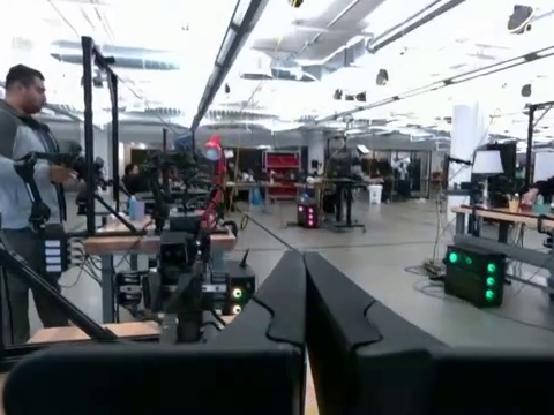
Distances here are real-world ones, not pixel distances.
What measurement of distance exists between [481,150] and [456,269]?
1.175 m

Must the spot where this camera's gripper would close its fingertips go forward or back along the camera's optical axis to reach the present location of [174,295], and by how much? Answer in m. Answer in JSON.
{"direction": "forward", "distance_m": 0.447}

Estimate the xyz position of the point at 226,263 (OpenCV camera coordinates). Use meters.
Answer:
(-0.368, 0.408, 2.739)

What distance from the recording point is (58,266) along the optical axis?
1924 millimetres

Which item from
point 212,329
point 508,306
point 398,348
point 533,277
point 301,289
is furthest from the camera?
point 533,277

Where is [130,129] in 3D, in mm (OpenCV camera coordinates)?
(-2032, -1084, 5159)

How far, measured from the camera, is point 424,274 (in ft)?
13.569

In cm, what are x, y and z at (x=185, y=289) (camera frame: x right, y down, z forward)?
(-14.1, 12.6, 57.2)

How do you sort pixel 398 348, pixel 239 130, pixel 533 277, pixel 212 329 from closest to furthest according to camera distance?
pixel 398 348 < pixel 212 329 < pixel 533 277 < pixel 239 130

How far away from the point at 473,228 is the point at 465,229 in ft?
0.418

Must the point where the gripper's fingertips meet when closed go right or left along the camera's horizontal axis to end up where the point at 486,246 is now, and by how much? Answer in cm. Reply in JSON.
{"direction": "right", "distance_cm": 191.9}

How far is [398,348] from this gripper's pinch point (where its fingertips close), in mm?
53

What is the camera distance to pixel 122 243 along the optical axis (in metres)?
1.873

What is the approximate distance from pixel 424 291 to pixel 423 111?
3.198m

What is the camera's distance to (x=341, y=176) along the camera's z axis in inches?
236.09

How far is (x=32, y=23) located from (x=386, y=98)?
4.644 m

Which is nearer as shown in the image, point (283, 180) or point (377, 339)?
point (377, 339)

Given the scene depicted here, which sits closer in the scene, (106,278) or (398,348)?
(398,348)

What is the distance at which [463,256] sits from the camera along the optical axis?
351.0cm

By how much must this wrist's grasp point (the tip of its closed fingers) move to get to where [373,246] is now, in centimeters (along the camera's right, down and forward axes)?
(134.4, 52.5, 520.1)

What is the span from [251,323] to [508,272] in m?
4.334

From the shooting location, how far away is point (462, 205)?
3.819m

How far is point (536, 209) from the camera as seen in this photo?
10.445 feet

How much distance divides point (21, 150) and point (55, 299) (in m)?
1.506

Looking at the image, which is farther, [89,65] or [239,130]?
[239,130]

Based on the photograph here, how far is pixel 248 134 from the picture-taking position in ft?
19.218

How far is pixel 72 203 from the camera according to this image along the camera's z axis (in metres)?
2.065
